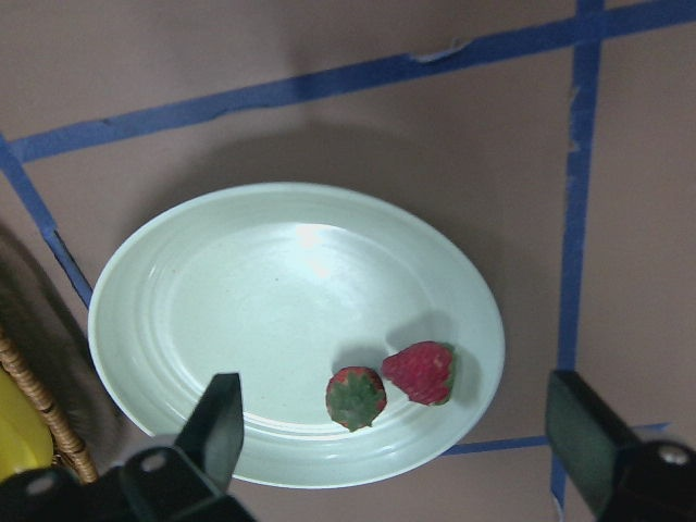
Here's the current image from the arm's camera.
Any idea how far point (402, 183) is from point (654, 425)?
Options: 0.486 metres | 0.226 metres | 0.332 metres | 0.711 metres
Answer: 0.226 metres
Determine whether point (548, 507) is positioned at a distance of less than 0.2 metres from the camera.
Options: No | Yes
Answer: No
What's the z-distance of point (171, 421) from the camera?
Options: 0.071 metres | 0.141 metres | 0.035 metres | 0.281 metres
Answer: 0.281 metres
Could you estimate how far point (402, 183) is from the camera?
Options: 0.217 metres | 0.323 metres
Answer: 0.217 metres
